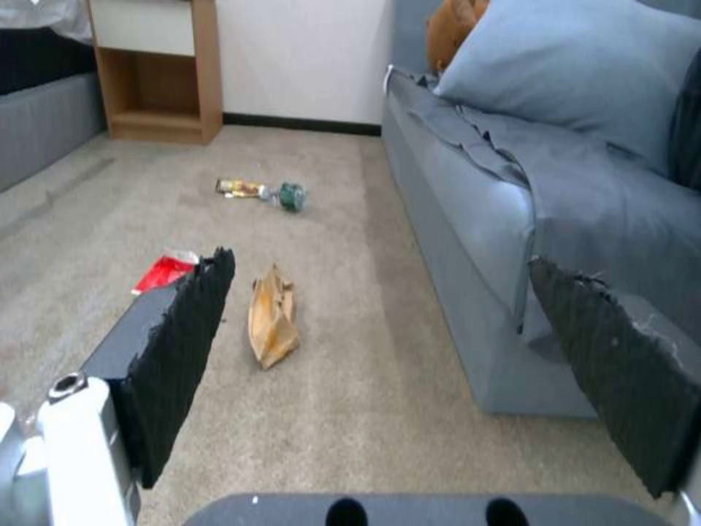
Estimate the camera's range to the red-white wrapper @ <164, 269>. 77.4 cm
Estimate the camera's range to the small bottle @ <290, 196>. 111.1 cm
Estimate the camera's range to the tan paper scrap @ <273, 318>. 67.6 cm
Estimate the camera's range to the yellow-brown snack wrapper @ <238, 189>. 120.3 cm
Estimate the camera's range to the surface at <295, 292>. 83.4 cm
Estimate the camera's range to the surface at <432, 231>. 80.8 cm
